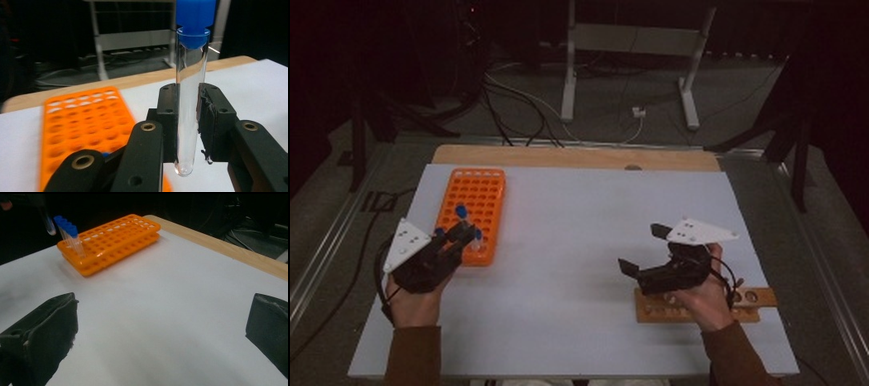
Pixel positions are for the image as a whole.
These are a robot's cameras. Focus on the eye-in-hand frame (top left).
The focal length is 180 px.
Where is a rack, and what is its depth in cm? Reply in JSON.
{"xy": [84, 121], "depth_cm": 26.8}
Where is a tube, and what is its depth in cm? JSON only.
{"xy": [190, 88], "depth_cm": 7.9}
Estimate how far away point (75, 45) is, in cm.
145.8
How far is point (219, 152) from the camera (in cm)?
8.0
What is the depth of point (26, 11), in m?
1.435
